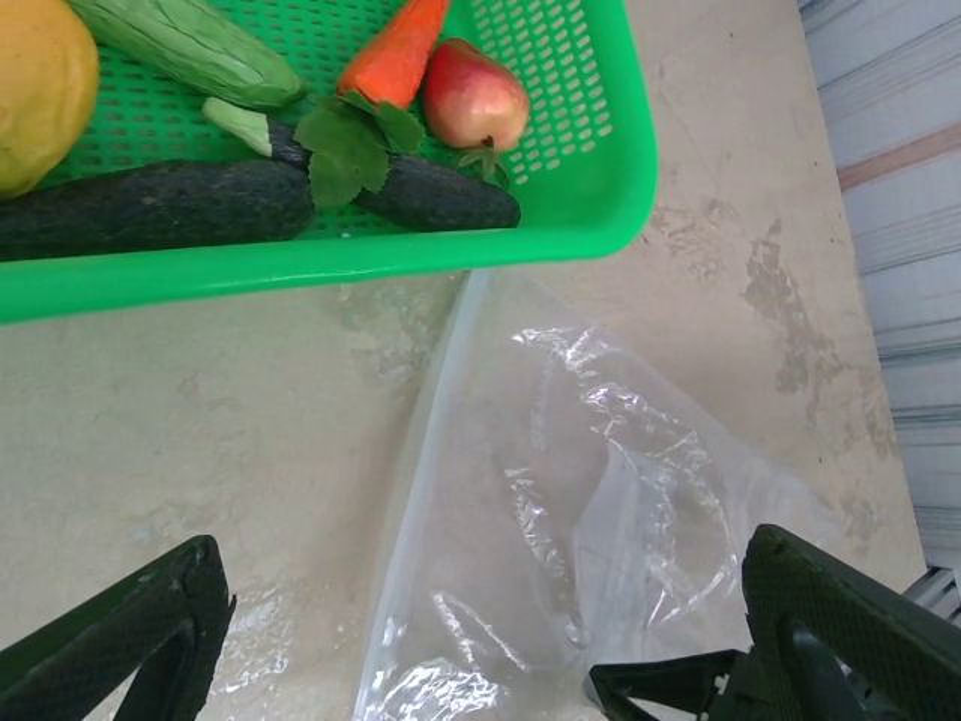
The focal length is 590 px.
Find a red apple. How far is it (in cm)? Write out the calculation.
Location: (475, 101)
Edge pixels: (425, 77), (524, 127)
Span in pixels = sqrt((524 - 425)^2 + (127 - 77)^2) = 111 px
Real span ≈ 6.1 cm
Distance = focal length * real span / span in pixels = 590 * 6.1 / 111 = 32.4 cm
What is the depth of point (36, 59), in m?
0.189
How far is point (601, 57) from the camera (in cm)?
31.5
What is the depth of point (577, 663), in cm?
35.2
